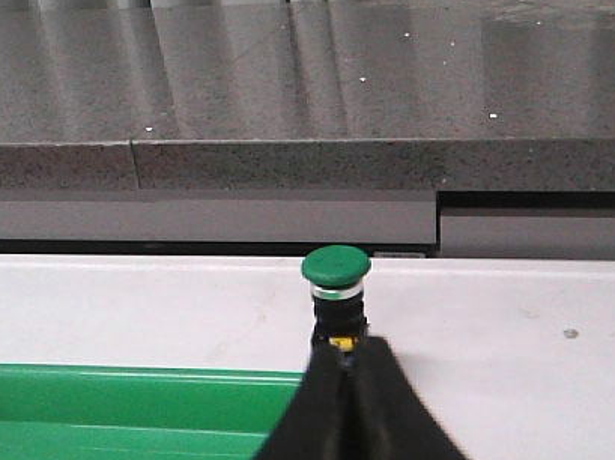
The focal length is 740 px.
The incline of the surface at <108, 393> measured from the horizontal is 67°.
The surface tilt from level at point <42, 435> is 0°.
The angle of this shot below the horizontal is 27°.
